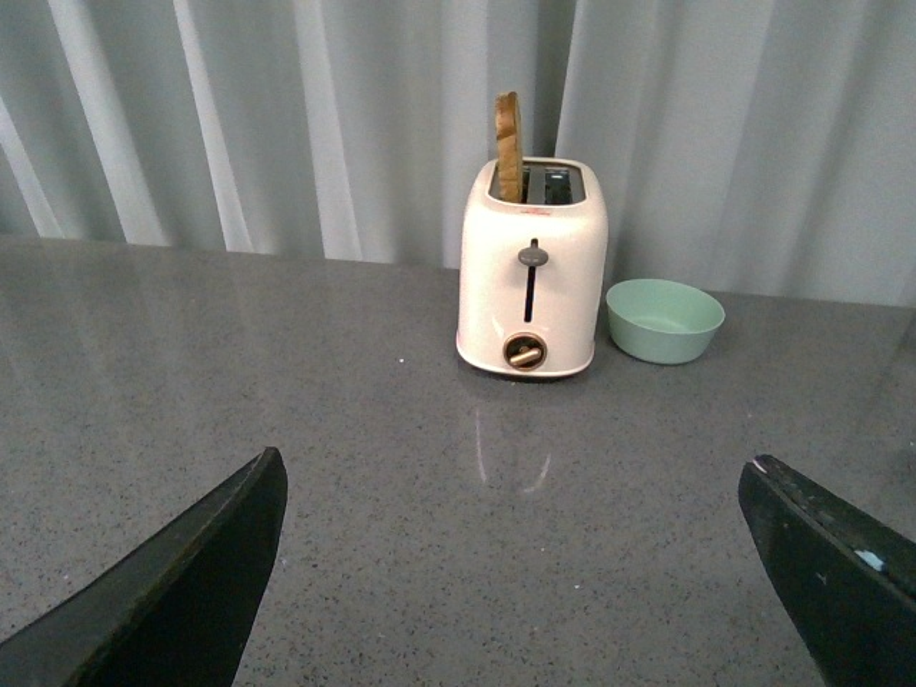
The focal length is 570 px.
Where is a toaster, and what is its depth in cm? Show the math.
Location: (533, 254)
Endpoints: (461, 262), (603, 272)
Span in the image = √((603 - 461)² + (272 - 262)²) = 142 px
Physical span ≈ 12.2 cm
Distance = focal length · physical span / span in the image = 570 · 12.2 / 142 = 49.0 cm
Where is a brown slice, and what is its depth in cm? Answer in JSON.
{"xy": [507, 100], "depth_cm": 50.8}
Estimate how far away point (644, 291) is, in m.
0.650
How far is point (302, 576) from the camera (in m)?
0.363
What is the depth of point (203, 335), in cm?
62.7
